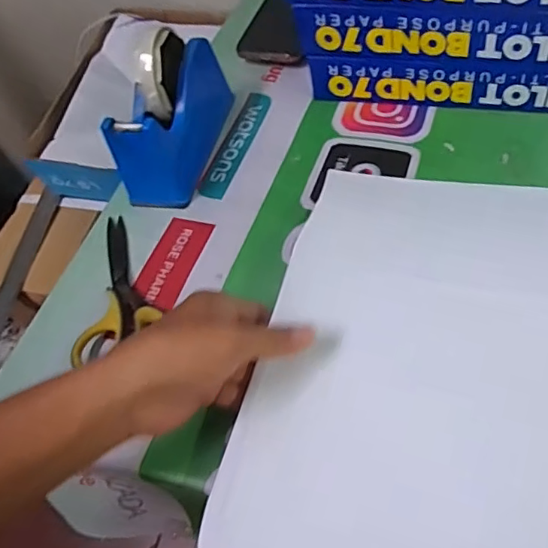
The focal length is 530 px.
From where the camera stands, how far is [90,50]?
2.616ft

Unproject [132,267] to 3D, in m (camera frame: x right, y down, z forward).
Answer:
(-0.116, -0.005, 0.474)

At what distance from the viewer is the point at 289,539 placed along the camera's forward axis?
1.038ft

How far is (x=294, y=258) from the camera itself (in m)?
0.388

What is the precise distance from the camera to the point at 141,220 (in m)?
0.512

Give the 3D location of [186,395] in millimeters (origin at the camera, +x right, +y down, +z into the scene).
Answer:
(-48, 72, 320)

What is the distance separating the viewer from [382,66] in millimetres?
501

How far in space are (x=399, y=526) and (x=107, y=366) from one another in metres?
0.197

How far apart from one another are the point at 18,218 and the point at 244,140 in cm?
40.2

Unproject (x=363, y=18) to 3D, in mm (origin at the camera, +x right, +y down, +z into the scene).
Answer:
(83, -229, 470)

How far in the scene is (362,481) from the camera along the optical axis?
0.328 metres

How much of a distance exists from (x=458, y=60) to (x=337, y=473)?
376 millimetres

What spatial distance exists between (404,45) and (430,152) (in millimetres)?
99

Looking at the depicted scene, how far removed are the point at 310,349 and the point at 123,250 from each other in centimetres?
21.5

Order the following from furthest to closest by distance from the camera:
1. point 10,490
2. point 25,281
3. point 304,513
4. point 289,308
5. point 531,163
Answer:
point 25,281 → point 531,163 → point 289,308 → point 304,513 → point 10,490

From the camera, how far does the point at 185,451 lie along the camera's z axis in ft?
1.247

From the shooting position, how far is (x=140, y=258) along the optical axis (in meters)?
0.483

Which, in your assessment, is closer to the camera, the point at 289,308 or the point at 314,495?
the point at 314,495

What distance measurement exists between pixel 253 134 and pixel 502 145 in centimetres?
24.5

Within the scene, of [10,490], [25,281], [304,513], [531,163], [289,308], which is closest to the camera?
[10,490]

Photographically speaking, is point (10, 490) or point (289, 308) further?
point (289, 308)

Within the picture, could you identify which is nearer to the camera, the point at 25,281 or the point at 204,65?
the point at 204,65

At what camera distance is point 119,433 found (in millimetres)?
317
